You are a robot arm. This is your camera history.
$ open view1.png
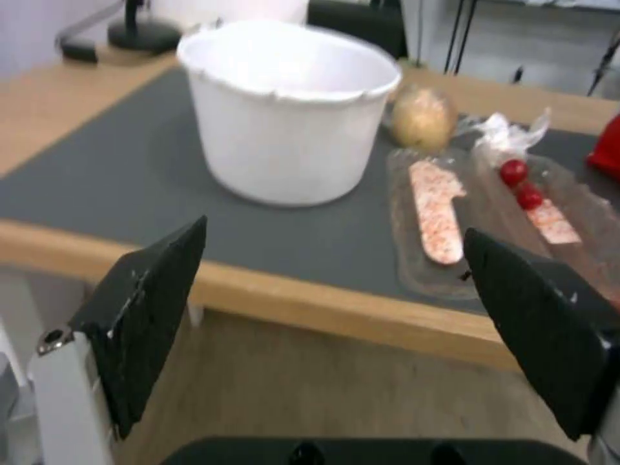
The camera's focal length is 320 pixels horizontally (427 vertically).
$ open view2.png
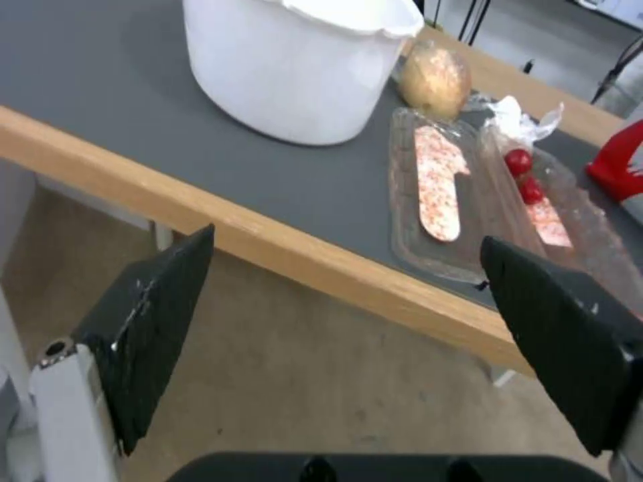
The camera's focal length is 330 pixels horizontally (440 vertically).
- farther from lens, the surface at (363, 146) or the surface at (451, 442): The surface at (451, 442)
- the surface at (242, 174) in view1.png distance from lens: 0.294 metres
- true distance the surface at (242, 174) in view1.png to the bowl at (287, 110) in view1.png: 0.069 metres
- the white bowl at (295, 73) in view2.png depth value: 0.241 metres
